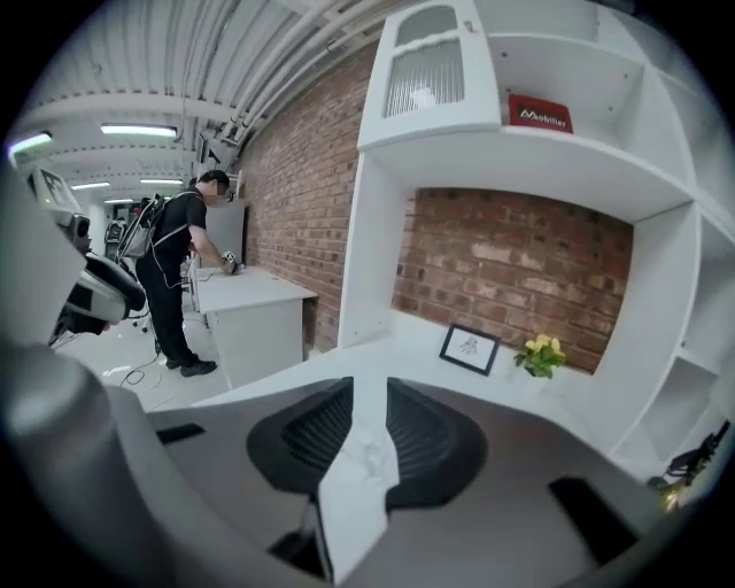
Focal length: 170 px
<question>Find the real distance, not the image one, between the spot at (263, 149) and the spot at (219, 348). Report lengths in centimeters. Number only.</question>
<answer>216.8</answer>
<question>Report the depth value at the spot at (508, 185). Report lengths in centimeters. Number only.</question>
<answer>33.5</answer>
<question>please estimate depth for the spot at (256, 263)
Report lengths in centimeters. Number only.</question>
<answer>167.2</answer>
<question>What's farther from the viewpoint: the spot at (510, 237) or the spot at (219, 348)?</question>
<answer>spot at (219, 348)</answer>
<question>the spot at (316, 136) or the spot at (263, 149) nearer to camera</question>
<answer>spot at (316, 136)</answer>
<question>Based on this photo, what's the distance between the spot at (256, 263) and the spot at (323, 362), in centimeters? Number only.</question>
<answer>176.2</answer>
